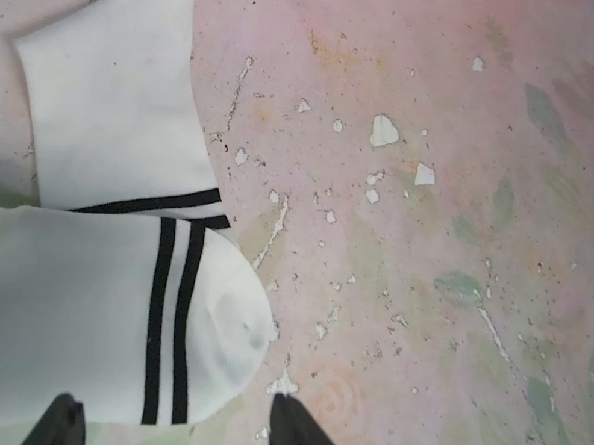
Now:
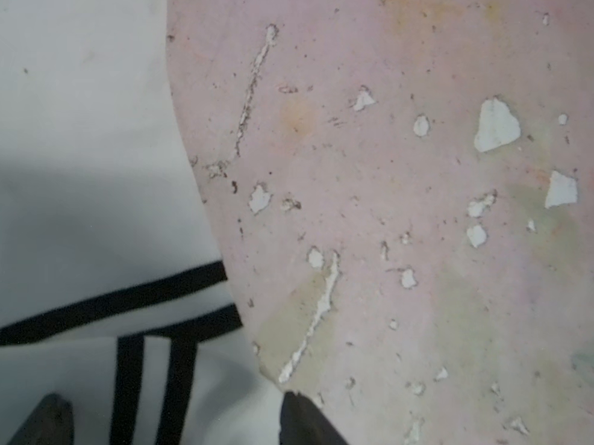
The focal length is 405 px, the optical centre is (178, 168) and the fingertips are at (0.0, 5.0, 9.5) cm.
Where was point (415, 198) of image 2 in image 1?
[334, 168]
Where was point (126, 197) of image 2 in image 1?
[164, 144]
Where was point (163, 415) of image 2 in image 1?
[185, 268]
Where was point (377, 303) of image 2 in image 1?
[311, 229]
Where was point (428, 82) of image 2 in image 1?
[342, 100]
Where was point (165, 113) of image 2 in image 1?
[188, 99]
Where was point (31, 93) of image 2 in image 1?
[117, 76]
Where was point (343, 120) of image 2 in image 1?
[291, 117]
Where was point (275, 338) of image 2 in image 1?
[248, 242]
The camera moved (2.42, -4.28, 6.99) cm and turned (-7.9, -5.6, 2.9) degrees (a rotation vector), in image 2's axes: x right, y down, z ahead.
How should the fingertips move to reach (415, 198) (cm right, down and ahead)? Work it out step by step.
Same point in image 1: (334, 168)
Lens distortion: small
Corrected for the turn = (334, 168) rotated by (7.9, 5.6, -2.9) degrees = (382, 101)
Shift in y = 101 - 198 = -97 px
Pixels from centre = 101 - 168 = -67 px
Depth = (focal length * move down - pixels from centre * move ahead) / shift = (405 * (-4.28) - (-67) * 6.99) / (-97) = (-1733.4 - (-468.33)) / (-97) = -1265.07 / (-97) = 13.0 cm
Right of the camera = (x - centre x) * depth / focal length = (415 - 178) * 13.0 / 405 = 7.6 cm
Down from the camera = (y - centre y) * depth / focal length = (198 - 168) * 13.0 / 405 = 1.0 cm
From the fingertips = (right, down, depth) - fingertips = (7.6, 1.0, 13.0) - (0.0, 5.0, 9.5) = (7.6, -4.0, 3.5) cm
If I closed now, would that point be between the fingertips? no
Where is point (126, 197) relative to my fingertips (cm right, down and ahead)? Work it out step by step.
Same point in image 1: (164, 144)
Lens distortion: small
Corrected for the turn = (164, 144) rotated by (7.9, 5.6, -2.9) degrees = (201, 87)
Shift in y = 87 - 197 = -110 px
Pixels from centre = 87 - 168 = -81 px
Depth = (focal length * move down - pixels from centre * move ahead) / shift = (405 * (-4.28) - (-81) * 6.99) / (-110) = (-1733.4 - (-566.19)) / (-110) = -1167.21 / (-110) = 10.6 cm
Right of the camera = (x - centre x) * depth / focal length = (126 - 178) * 10.6 / 405 = -1.4 cm
Down from the camera = (y - centre y) * depth / focal length = (197 - 168) * 10.6 / 405 = 0.8 cm
From the fingertips = (right, down, depth) - fingertips = (-1.4, 0.8, 10.6) - (0.0, 5.0, 9.5) = (-1.4, -4.2, 1.1) cm
If I closed now, would that point be between the fingertips? no
